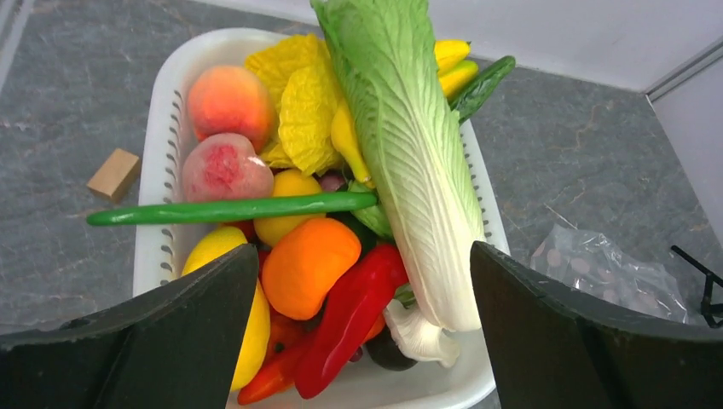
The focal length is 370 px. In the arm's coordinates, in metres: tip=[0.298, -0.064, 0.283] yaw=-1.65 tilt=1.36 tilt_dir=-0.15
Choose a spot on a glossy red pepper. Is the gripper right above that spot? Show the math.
Glossy red pepper: pixel (360, 297)
Where the gripper would land: (305, 314)
Error right in the image ~ 0.046 m
Error up in the image ~ 0.018 m
Image right, in the arm's axes = (cos(yaw), sin(yaw)) = (cos(-1.65), sin(-1.65)) = (-0.079, -0.997)
Image up, in the arm's axes = (-sin(yaw), cos(yaw)) = (0.997, -0.079)
Move = error right * image right + error up * image up = 0.046 * (-0.079, -0.997) + 0.018 * (0.997, -0.079) = (0.014, -0.047) m
Target = tip + move = (0.298, -0.064) + (0.014, -0.047) = (0.312, -0.111) m
Distance to move = sqrt(0.014**2 + (-0.047)**2) = 0.049 m
Lined up (within 0.02 m)? 0.049 >= 0.02, so no
